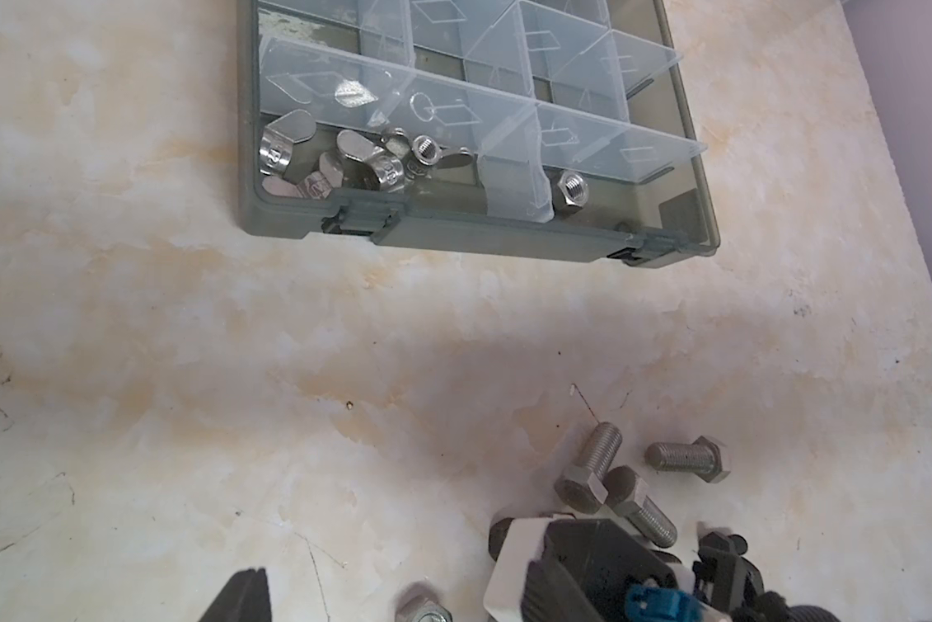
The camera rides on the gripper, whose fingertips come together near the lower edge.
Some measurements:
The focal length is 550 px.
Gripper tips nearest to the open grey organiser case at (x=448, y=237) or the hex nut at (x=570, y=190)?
The open grey organiser case
